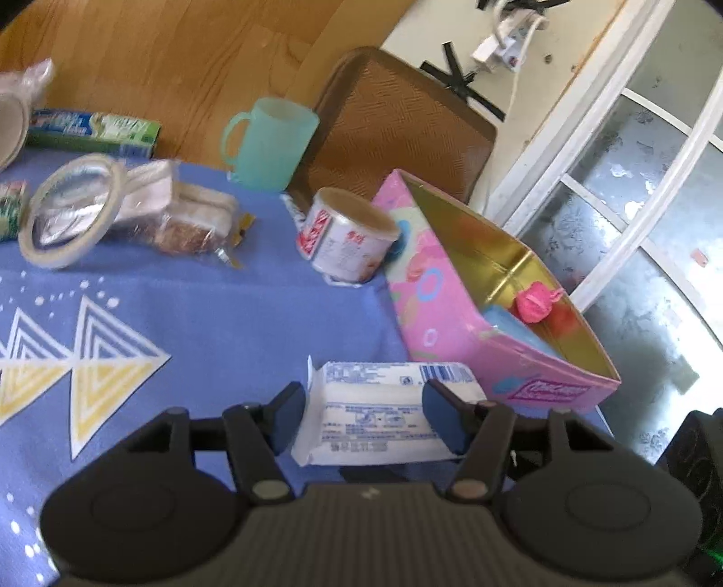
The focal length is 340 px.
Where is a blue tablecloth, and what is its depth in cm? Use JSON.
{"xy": [225, 316], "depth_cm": 19.3}
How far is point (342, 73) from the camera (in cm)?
35.9
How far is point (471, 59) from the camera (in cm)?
41.4
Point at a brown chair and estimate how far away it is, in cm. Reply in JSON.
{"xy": [398, 126], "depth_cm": 44.2}
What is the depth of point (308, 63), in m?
0.347
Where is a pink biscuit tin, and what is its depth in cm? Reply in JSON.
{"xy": [440, 311], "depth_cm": 24.0}
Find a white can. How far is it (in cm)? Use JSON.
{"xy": [348, 239], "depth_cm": 26.8}
